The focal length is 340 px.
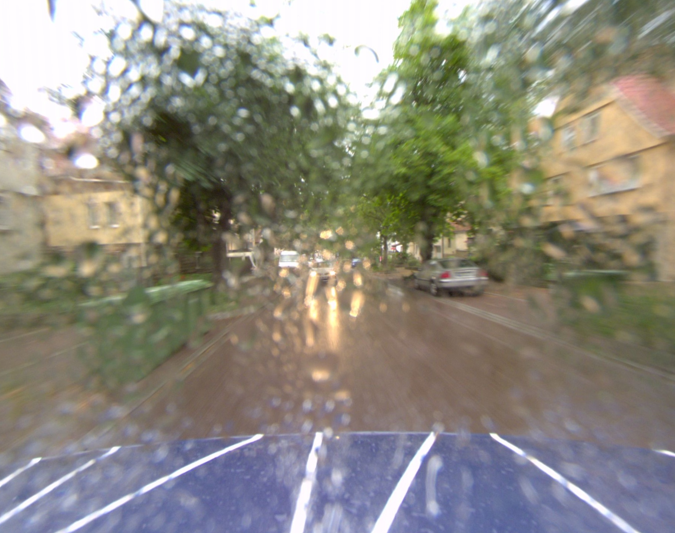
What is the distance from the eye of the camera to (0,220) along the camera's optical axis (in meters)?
10.8

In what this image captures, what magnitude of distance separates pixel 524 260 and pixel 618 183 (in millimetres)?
4964

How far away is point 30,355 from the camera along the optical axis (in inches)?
235

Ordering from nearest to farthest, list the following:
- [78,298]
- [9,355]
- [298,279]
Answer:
1. [9,355]
2. [78,298]
3. [298,279]

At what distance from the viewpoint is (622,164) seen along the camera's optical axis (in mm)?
14853

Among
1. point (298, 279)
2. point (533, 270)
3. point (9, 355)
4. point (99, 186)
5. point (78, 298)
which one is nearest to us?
point (9, 355)

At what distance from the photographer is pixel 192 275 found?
2109 centimetres

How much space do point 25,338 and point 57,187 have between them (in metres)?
14.0

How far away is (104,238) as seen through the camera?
17.4 m

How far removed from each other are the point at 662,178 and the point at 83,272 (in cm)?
2024

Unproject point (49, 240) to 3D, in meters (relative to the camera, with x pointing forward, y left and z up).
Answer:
(17.64, 15.72, 1.42)

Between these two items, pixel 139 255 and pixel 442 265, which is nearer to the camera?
pixel 442 265

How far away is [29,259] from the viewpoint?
11.7 m

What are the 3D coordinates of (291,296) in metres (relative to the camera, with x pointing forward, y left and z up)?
(15.43, 2.13, -1.35)

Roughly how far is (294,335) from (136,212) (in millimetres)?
14280

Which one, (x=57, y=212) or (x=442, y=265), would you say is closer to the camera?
(x=442, y=265)

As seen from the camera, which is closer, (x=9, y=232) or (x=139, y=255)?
(x=9, y=232)

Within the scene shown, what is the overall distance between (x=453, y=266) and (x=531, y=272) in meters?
4.28

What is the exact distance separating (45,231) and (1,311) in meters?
12.3

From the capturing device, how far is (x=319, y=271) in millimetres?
21143

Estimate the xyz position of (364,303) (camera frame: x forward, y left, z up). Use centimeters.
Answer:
(1201, -92, -129)

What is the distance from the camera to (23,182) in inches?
449

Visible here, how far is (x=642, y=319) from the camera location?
5926mm
